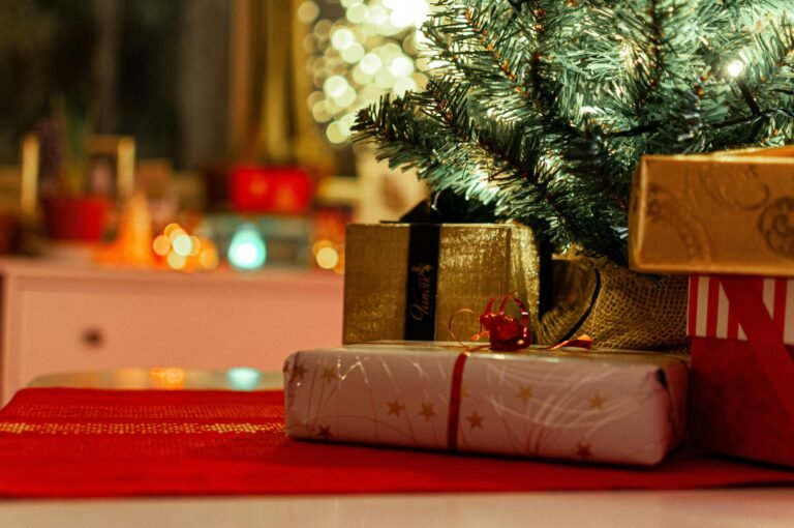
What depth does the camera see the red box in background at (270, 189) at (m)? 3.097 metres
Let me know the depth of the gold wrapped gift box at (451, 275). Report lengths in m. 1.100 metres
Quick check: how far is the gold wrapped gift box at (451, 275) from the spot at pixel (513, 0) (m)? 0.201 metres
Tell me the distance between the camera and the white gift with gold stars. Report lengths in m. 0.933 metres
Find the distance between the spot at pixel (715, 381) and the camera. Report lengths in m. 0.955 metres
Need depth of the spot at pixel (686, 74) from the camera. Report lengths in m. 1.001 metres
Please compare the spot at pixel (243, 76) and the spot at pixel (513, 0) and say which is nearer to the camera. the spot at pixel (513, 0)
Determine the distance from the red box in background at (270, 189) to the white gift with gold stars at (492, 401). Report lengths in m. 2.199 metres
